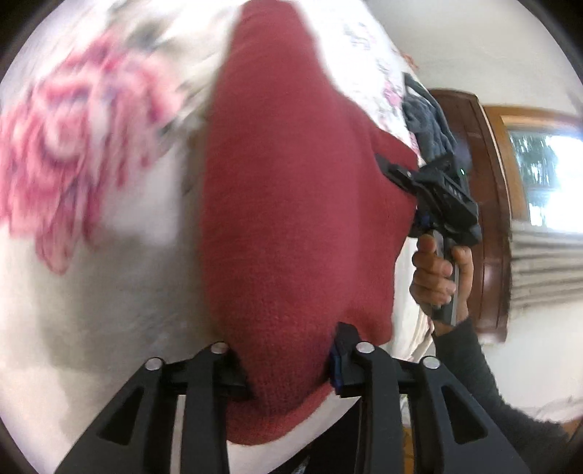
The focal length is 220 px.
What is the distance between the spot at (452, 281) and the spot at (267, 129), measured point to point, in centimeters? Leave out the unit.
25.3
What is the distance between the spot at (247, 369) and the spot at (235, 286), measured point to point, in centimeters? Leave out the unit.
3.5
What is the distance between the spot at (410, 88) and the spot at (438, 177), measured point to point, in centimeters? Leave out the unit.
99.7
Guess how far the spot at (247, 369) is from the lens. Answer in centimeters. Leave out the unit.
7.9
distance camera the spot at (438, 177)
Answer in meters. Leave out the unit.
0.186
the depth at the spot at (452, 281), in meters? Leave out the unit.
0.215
